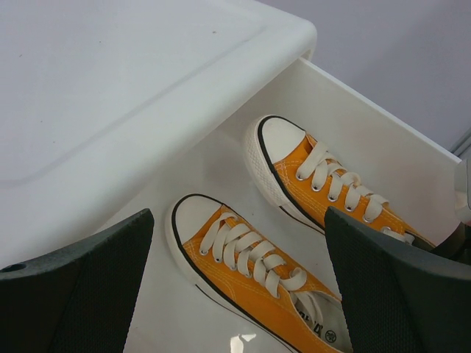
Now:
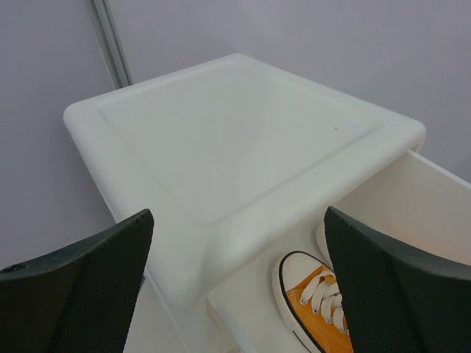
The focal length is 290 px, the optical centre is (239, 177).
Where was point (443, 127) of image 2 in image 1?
[333, 41]
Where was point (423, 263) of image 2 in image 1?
on the gripper
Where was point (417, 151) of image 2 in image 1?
[309, 58]
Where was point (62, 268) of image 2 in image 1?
on the gripper
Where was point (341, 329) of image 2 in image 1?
[246, 274]
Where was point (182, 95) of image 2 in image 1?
out of view
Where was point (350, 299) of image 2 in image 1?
on the gripper
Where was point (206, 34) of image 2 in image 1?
out of view
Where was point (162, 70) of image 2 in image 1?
out of view
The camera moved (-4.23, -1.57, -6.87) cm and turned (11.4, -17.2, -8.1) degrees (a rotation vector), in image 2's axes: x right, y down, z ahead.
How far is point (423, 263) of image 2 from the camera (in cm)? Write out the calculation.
Match in image 1: it moves with the camera, so can't triangulate
Estimated depth ≈ 7.3 cm
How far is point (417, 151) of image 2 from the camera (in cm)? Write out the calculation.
Match in image 1: (309, 58)
Lens distortion: small
Without the rotation = (309, 58) rotated by (-11.4, 17.2, 8.1) degrees = (418, 128)
Disparity in y = 128 - 151 = -23 px
Pixels from centre = 128 - 177 = -49 px
Depth = (focal length × move down - pixels from centre × move ahead) / disparity = (290 × (-1.57) - (-49) × (-6.87)) / (-23) = (-455.3 - 336.63) / (-23) = -791.93 / (-23) = 34.4 cm
